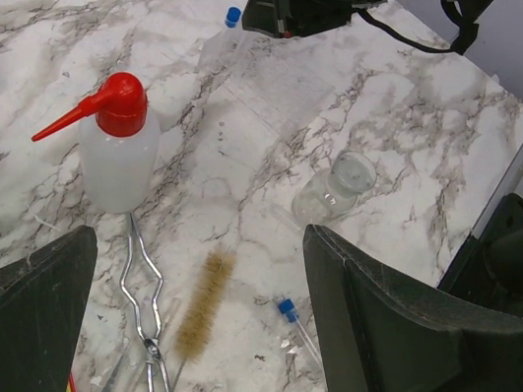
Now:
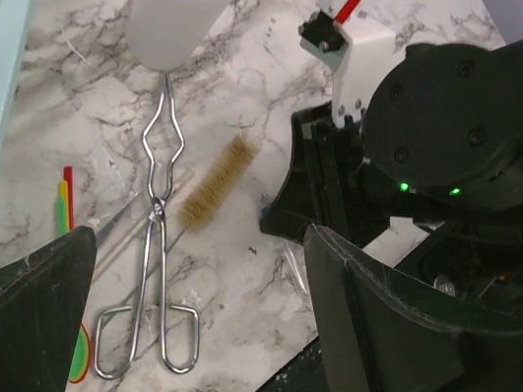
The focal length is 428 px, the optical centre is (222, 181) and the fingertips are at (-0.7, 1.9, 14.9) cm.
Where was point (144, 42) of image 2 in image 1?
[100, 197]
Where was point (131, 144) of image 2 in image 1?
[114, 292]
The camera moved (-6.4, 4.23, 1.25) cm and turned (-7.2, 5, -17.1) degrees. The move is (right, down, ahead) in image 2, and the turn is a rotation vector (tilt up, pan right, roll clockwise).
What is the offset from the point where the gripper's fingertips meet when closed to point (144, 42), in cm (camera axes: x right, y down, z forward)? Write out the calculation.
Same point in image 1: (100, 197)
Lens distortion: small
Without the rotation = (100, 197) rotated by (7.2, -5, 17.1) degrees = (67, 100)
Disparity in x = 67 - 144 = -77 px
Pixels from centre = 67 - 222 = -155 px
Depth = (focal length * move right - pixels from centre * move ahead) / disparity = (428 * (-6.4) - (-155) * 1.25) / (-77) = (-2739.2 - (-193.75)) / (-77) = -2545.45 / (-77) = 33.1 cm
Right of the camera = (x - centre x) * depth / focal length = (144 - 222) * 33.1 / 428 = -6.0 cm
Down from the camera = (y - centre y) * depth / focal length = (42 - 181) * 33.1 / 428 = -10.7 cm
From the fingertips = (right, down, depth) - fingertips = (-6.0, -10.7, 33.1) - (-0.7, 1.9, 14.9) = (-5.3, -12.6, 18.2) cm
Between the fingers? no
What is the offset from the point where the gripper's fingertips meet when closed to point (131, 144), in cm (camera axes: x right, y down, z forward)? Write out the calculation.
Same point in image 1: (114, 292)
Lens distortion: small
Without the rotation = (114, 292) rotated by (7.2, -5, 17.1) degrees = (56, 197)
Disparity in x = 56 - 131 = -75 px
Pixels from centre = 56 - 222 = -166 px
Depth = (focal length * move right - pixels from centre * move ahead) / disparity = (428 * (-6.4) - (-166) * 1.25) / (-75) = (-2739.2 - (-207.5)) / (-75) = -2531.7 / (-75) = 33.8 cm
Right of the camera = (x - centre x) * depth / focal length = (131 - 222) * 33.8 / 428 = -7.2 cm
Down from the camera = (y - centre y) * depth / focal length = (144 - 181) * 33.8 / 428 = -2.9 cm
From the fingertips = (right, down, depth) - fingertips = (-7.2, -2.9, 33.8) - (-0.7, 1.9, 14.9) = (-6.5, -4.8, 18.9) cm
Between the fingers? no
